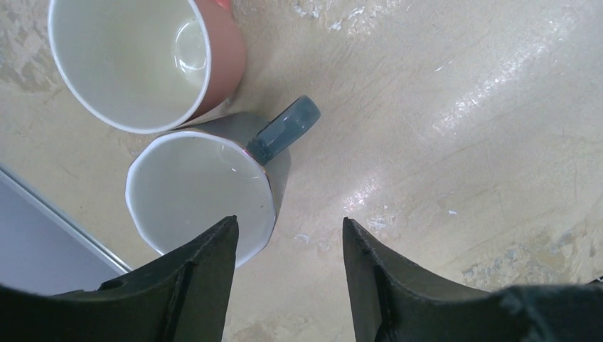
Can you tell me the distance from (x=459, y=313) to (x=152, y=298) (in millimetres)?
59

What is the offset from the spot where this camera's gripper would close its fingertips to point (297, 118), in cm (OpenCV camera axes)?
(0.4, -5.2, 0.6)

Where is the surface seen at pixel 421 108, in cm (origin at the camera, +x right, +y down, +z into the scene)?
(9.1, -5.2, 24.2)

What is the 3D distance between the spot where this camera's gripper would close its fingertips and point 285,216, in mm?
140

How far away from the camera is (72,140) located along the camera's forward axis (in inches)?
10.99

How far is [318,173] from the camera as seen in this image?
0.269 metres

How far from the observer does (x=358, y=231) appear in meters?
0.119

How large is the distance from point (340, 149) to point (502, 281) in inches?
8.04

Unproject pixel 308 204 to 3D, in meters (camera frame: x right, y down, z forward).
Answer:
(0.002, 0.028, 0.280)

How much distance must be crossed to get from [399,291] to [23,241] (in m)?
0.407

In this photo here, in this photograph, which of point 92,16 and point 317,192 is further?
point 317,192

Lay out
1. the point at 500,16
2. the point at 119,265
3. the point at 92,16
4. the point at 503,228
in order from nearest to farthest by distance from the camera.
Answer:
the point at 92,16, the point at 500,16, the point at 503,228, the point at 119,265

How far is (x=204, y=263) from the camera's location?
3.79 inches

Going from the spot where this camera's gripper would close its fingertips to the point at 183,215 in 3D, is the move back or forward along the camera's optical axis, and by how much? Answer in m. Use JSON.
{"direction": "forward", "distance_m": 0.028}

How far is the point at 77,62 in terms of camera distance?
15.3 cm

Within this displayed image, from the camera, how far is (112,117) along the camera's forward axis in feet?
0.522

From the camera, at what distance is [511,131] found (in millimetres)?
242

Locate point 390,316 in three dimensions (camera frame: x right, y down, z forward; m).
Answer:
(0.019, 0.032, 0.068)

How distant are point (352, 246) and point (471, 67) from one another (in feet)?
0.618

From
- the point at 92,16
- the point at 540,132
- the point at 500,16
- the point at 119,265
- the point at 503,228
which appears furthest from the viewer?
the point at 119,265

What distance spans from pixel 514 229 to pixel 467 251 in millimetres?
44

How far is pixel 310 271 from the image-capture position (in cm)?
30.6

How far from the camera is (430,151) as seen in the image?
0.830 feet

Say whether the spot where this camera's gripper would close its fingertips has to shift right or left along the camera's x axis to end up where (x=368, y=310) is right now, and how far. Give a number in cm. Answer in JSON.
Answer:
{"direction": "right", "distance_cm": 2.6}

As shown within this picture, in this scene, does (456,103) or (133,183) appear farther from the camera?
(456,103)

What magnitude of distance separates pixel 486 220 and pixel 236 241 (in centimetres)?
23.2

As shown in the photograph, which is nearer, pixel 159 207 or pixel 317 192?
pixel 159 207
